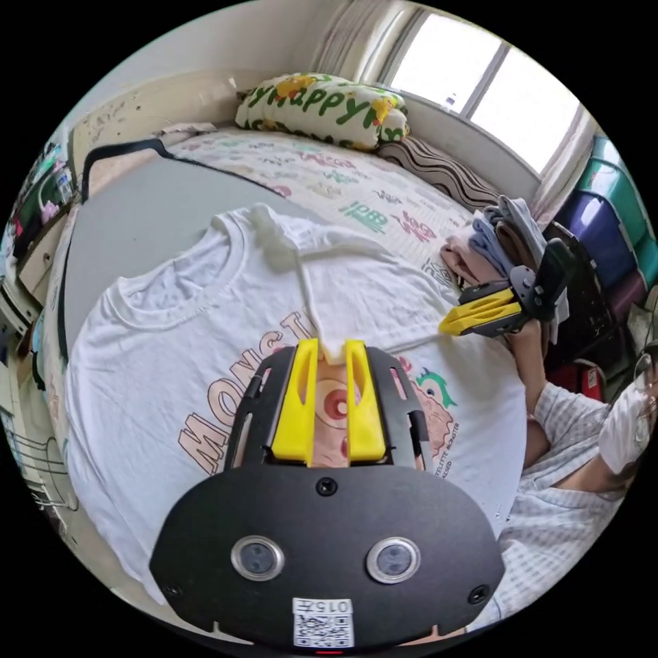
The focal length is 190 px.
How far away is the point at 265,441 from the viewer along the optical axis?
6.3 cm

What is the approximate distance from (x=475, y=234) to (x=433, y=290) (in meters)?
0.232

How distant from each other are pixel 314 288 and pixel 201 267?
14.6 cm

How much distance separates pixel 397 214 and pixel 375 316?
15.11 inches

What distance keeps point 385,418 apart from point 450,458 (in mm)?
180

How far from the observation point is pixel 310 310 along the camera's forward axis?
8.25 inches

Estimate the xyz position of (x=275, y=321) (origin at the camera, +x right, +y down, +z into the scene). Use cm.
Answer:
(-5.7, -1.5, 19.4)

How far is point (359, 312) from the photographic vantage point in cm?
22.5

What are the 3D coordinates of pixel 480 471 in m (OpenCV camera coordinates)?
(0.189, 0.171, 0.164)

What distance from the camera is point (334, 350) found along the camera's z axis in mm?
191

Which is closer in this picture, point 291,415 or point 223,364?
point 291,415

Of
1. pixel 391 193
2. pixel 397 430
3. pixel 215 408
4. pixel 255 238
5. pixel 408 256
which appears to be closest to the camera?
pixel 397 430

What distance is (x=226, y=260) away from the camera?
8.32 inches

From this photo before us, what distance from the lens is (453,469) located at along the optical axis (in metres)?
0.161

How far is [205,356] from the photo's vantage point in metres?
0.160

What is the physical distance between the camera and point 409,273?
285 mm

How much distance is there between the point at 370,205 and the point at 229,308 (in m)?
0.429

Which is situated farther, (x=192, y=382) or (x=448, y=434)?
(x=448, y=434)

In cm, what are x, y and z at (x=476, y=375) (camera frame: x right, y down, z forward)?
(20.8, 5.5, 22.9)

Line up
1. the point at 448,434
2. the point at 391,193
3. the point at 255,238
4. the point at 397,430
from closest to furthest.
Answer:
the point at 397,430 < the point at 448,434 < the point at 255,238 < the point at 391,193

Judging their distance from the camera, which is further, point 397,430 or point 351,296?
point 351,296

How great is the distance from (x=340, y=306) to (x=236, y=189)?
37.4cm

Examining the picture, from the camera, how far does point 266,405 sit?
0.077 metres
